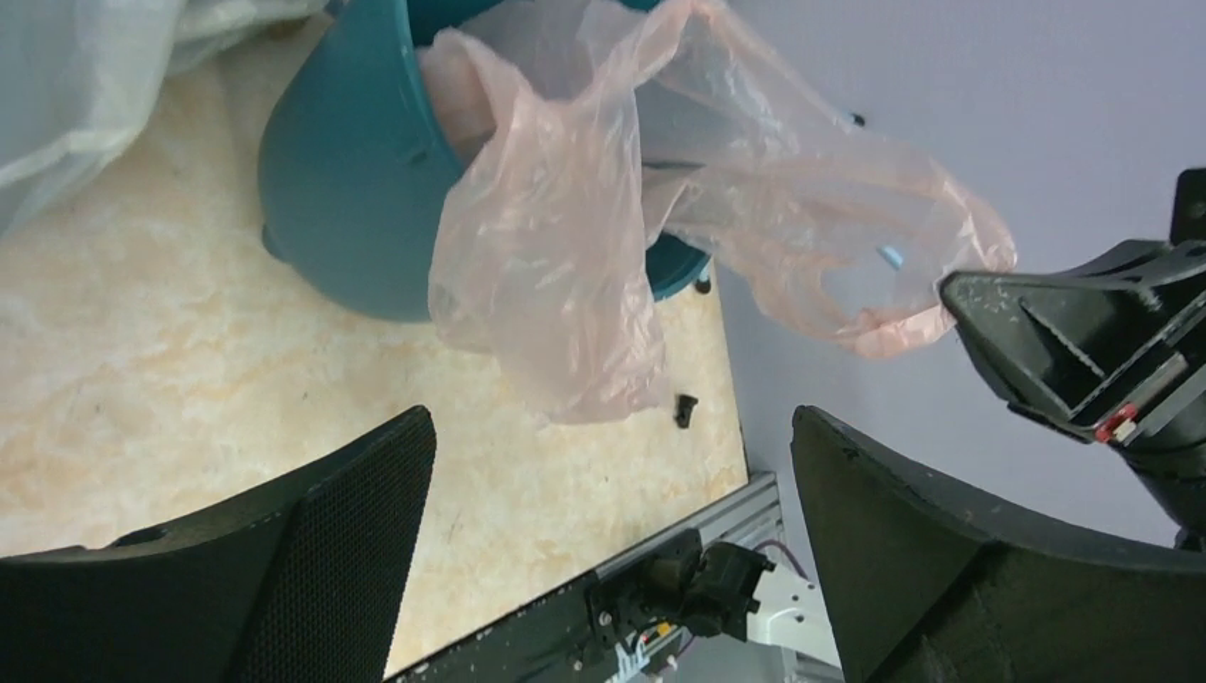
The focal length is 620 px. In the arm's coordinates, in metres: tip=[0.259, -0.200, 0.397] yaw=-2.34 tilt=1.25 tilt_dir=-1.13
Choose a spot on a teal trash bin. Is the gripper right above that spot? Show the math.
Teal trash bin: pixel (361, 170)
Where the gripper would land: (198, 457)
Offset right in the picture ≈ 0.009 m
Offset up in the picture ≈ 0.138 m
Picture right, in the arm's axes = (cos(yaw), sin(yaw)) = (cos(-2.34), sin(-2.34)) = (-0.696, -0.718)
Picture up, in the arm's axes = (-sin(yaw), cos(yaw)) = (0.718, -0.696)
Move = offset right × picture right + offset up × picture up = 0.009 × (-0.696, -0.718) + 0.138 × (0.718, -0.696) = (0.093, -0.103) m
Target = tip + move = (0.259, -0.200) + (0.093, -0.103) = (0.352, -0.303) m
Distance to move = √(0.093² + (-0.103)²) = 0.139 m
Lined up (within 0.02 m)? 0.139 ≥ 0.02, so no
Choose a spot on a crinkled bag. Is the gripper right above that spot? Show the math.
Crinkled bag: pixel (684, 124)
Where the gripper would land: (198, 457)
Offset right in the picture ≈ 0.111 m
Offset up in the picture ≈ 0.155 m
Picture right, in the arm's axes = (cos(yaw), sin(yaw)) = (cos(-2.34), sin(-2.34)) = (-0.696, -0.718)
Picture up, in the arm's axes = (-sin(yaw), cos(yaw)) = (0.718, -0.696)
Move = offset right × picture right + offset up × picture up = 0.111 × (-0.696, -0.718) + 0.155 × (0.718, -0.696) = (0.034, -0.188) m
Target = tip + move = (0.259, -0.200) + (0.034, -0.188) = (0.293, -0.388) m
Distance to move = √(0.034² + (-0.188)²) = 0.191 m
Lined up (within 0.02 m)? 0.191 ≥ 0.02, so no
